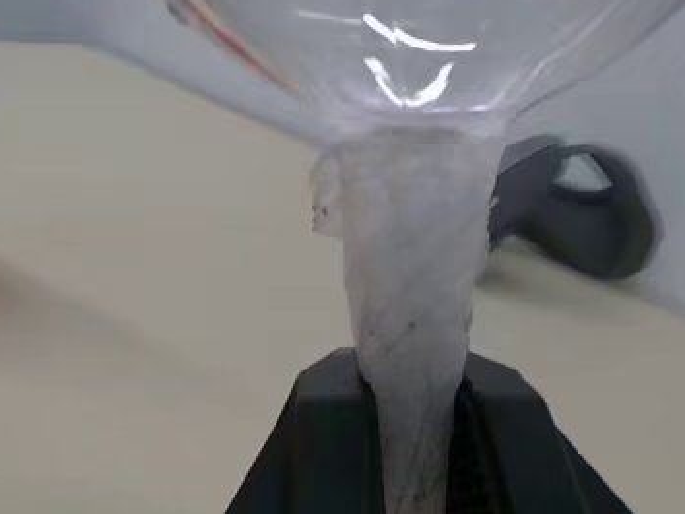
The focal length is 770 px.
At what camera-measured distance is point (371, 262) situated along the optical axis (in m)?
0.076

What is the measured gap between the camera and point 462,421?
77mm

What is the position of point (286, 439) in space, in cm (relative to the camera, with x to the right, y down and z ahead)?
(-0.5, 1.7, 7.1)

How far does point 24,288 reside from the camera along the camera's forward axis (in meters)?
0.302

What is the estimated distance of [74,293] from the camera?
311mm

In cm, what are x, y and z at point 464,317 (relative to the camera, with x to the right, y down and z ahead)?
(1.3, 0.6, 7.9)

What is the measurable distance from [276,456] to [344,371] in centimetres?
1.4

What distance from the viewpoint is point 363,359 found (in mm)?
79

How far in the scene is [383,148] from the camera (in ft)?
0.238

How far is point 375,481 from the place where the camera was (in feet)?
0.214

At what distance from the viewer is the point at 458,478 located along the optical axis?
77 mm

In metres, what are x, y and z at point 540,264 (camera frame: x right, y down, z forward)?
(0.140, 0.006, 0.545)

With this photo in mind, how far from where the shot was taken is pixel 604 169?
0.499m
